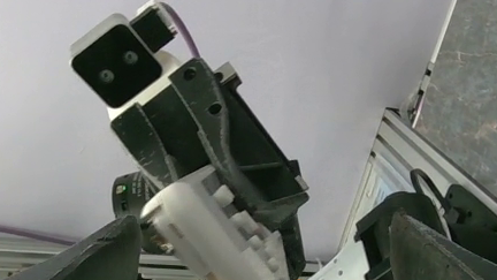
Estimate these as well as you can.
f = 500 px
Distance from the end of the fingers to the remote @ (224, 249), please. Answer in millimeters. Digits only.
21
